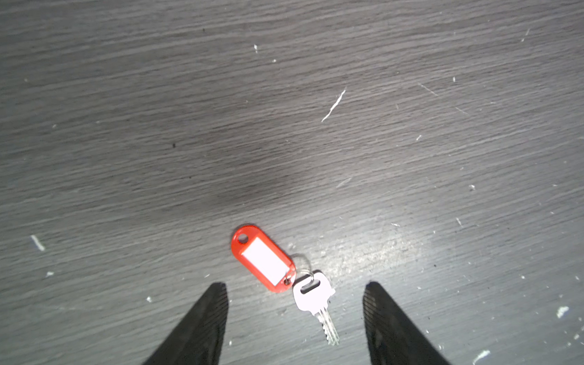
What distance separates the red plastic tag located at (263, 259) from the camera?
The red plastic tag located at (263, 259) sits about 15.1 centimeters away.
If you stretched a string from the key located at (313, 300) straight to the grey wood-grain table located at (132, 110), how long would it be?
Approximately 15.7 centimeters.
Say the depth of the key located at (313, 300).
I'd estimate 16.2 centimeters.
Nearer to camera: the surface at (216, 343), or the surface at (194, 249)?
The surface at (216, 343) is closest.
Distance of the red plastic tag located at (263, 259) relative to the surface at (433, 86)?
Roughly 15.2 centimeters in a straight line.
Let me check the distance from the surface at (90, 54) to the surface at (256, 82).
Approximately 9.0 centimeters.
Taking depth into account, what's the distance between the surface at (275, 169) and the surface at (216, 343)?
It's about 8.5 centimeters.
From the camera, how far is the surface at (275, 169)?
I'd say 14.5 centimeters.
